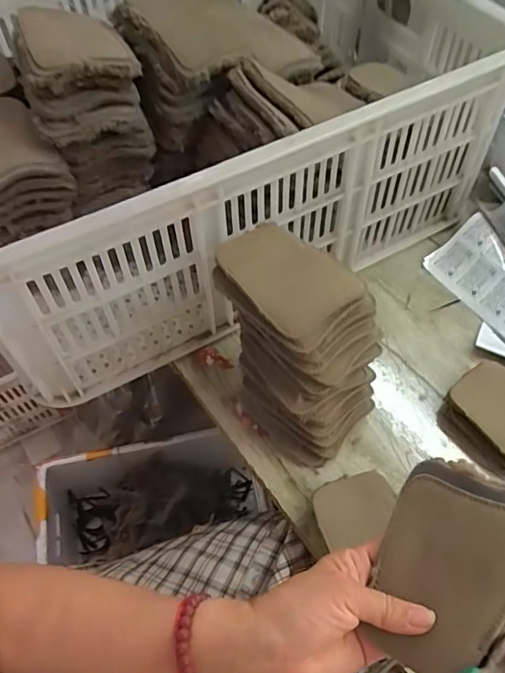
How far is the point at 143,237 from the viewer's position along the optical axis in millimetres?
451

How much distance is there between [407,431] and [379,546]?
0.21 m

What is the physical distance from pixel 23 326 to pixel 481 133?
0.54 m

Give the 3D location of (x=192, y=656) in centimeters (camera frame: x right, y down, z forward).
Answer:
(-3.6, 19.4, 26.9)

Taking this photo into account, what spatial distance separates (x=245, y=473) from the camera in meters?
1.04

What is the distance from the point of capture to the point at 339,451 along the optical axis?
499 mm

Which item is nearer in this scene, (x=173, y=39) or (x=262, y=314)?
(x=262, y=314)

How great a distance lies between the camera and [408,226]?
68.3 centimetres

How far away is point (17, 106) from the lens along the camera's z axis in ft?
2.01

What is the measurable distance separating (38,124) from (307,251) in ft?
0.97

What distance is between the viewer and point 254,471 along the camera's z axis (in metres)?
0.49

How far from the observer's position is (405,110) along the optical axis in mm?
535

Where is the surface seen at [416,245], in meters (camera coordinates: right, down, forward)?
(0.215, -0.103, 0.694)

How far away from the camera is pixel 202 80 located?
587 mm

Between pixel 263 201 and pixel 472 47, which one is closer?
pixel 263 201

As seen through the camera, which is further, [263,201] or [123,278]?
[263,201]

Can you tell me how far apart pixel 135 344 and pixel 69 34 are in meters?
0.30

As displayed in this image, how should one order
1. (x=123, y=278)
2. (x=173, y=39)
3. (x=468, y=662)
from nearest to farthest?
(x=468, y=662)
(x=123, y=278)
(x=173, y=39)

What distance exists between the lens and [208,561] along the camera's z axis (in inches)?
17.79

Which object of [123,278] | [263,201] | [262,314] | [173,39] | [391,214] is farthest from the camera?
[173,39]

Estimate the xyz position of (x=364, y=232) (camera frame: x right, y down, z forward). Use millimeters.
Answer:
(133, -107, 631)

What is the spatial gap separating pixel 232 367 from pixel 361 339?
0.18 meters

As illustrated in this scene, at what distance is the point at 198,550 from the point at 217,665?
20.3 cm
